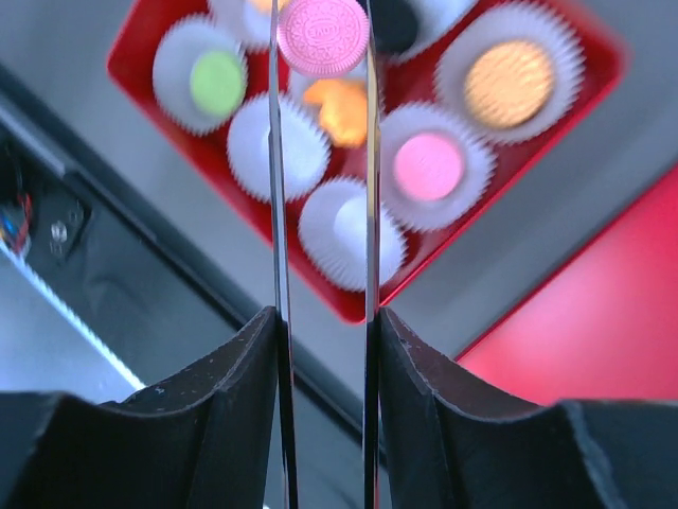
closer to viewer pixel [250, 371] vs the pink cookie @ [323, 34] - Pixel [250, 371].
pixel [475, 18] or pixel [461, 346] nearer camera - Pixel [475, 18].
point-to-point distance pixel [573, 274]–the pink cookie @ [323, 34] - 8.8 in.
nearer item, pixel [242, 428] vs pixel [573, 274] - Pixel [242, 428].
pixel [125, 87] vs pixel [67, 300] nearer - Pixel [125, 87].
Euclidean distance pixel [250, 371] to pixel [242, 428] - 0.5 in.
